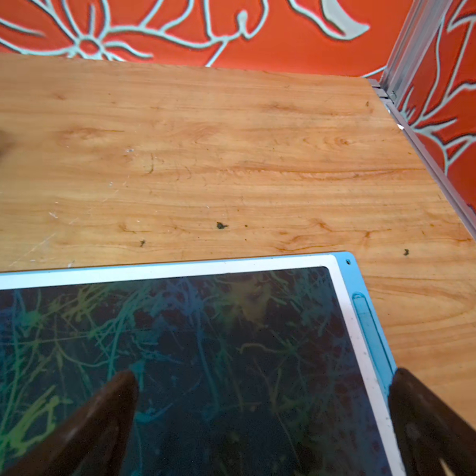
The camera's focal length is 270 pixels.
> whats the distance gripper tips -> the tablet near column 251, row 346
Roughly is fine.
3 inches
